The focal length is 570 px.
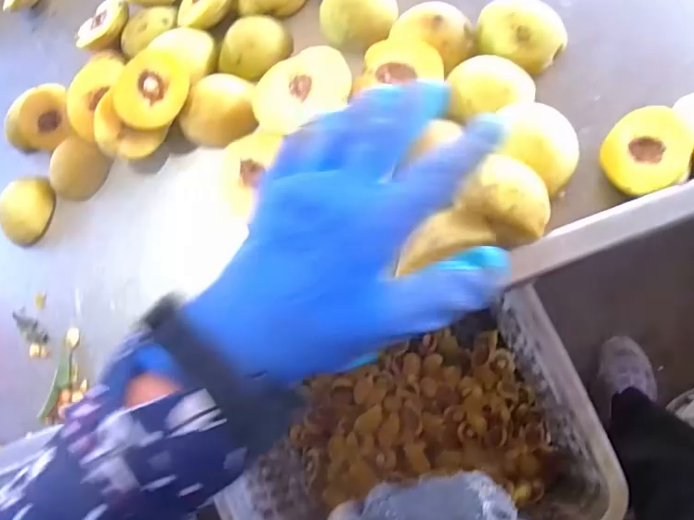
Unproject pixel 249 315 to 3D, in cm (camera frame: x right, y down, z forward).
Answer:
(-4.0, 2.2, 23.0)

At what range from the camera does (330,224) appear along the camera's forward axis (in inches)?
9.40

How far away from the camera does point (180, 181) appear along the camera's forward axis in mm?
457

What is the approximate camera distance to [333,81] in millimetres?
405

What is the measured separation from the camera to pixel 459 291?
0.245 metres

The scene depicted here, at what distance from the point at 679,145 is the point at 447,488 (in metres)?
0.264

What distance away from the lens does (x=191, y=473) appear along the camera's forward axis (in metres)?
0.210

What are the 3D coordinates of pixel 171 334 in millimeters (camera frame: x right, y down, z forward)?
(-72, 30, 226)

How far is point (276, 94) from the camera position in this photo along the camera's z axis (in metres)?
0.410

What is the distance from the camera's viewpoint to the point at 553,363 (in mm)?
476

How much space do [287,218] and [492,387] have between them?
20.62 inches

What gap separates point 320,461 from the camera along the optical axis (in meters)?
0.708

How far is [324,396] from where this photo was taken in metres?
0.742

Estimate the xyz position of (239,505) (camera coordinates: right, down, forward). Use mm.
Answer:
(-108, 237, 513)
